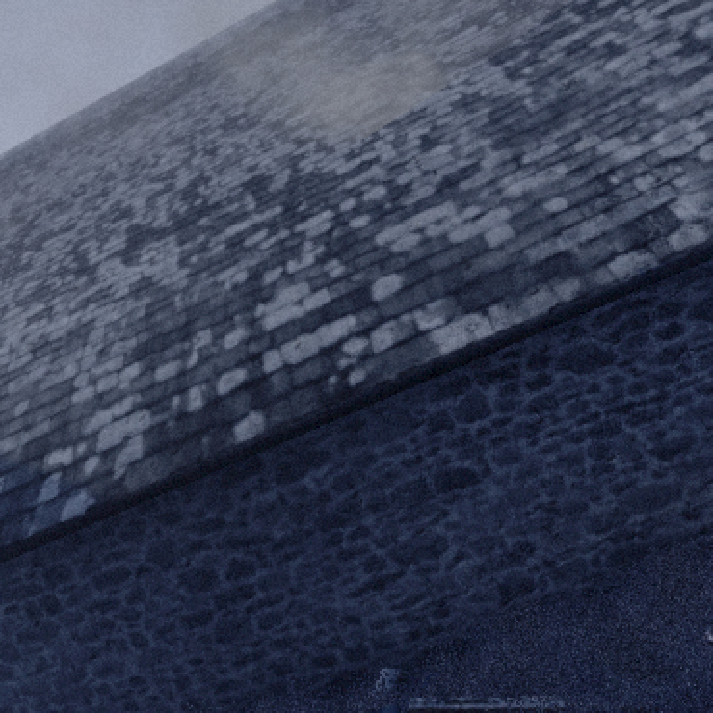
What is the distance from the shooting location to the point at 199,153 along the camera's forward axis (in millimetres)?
9496

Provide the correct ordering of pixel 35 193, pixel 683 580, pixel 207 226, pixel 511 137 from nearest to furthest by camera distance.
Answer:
pixel 683 580, pixel 511 137, pixel 207 226, pixel 35 193

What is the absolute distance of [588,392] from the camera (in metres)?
5.72

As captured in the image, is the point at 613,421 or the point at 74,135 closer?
the point at 613,421

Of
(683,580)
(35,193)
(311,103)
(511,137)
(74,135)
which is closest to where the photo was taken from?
(683,580)

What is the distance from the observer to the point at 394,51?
8895 millimetres

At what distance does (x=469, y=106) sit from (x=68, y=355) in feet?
19.6

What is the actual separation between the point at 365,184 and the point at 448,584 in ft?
14.8

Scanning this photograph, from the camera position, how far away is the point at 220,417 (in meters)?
6.32

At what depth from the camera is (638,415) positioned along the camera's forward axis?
5.71 meters

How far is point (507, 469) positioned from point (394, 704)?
2161 mm

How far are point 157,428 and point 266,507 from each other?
56.5 inches

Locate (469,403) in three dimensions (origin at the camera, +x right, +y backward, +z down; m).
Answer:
(1.05, -5.87, 0.41)

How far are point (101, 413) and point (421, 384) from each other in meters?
3.71

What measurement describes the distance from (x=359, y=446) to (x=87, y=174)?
7.88 m

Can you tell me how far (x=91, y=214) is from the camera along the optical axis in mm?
9758

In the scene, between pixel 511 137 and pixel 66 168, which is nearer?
pixel 511 137

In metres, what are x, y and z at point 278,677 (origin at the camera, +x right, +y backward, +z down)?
(-0.81, -6.77, 3.23)

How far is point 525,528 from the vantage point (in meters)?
6.09

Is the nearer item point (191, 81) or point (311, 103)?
point (311, 103)

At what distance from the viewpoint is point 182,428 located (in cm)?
645

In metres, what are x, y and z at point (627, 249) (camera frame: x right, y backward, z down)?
(2.38, -5.38, -0.97)

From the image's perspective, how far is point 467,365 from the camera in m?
5.82
